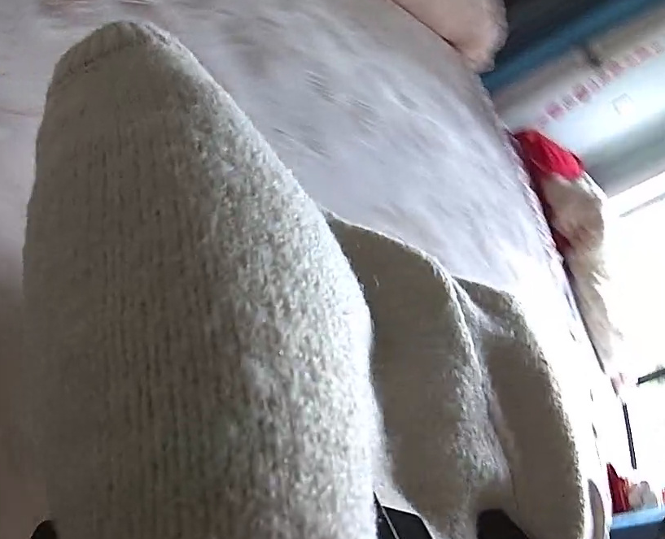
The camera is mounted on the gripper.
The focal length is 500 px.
- If I'm looking through this camera, how far away is pixel (18, 264)?
Options: 18.9 centimeters | 38.5 centimeters
- 18.9 centimeters
- dist pixel (18, 264) to pixel (632, 392)?
Options: 697.5 centimeters | 425.8 centimeters | 260.0 centimeters
- 260.0 centimeters
- what is distance of pixel (254, 93) to the camera
Options: 40.5 centimeters | 26.6 centimeters
- 40.5 centimeters
- Depth of pixel (191, 380) from the viewer?
Options: 3.3 centimeters | 7.1 centimeters | 1.5 centimeters
- 7.1 centimeters
- In this picture, how far from the camera is pixel (632, 392)?
Options: 106.3 centimeters | 212.3 centimeters | 26.6 centimeters | 53.2 centimeters
- 212.3 centimeters
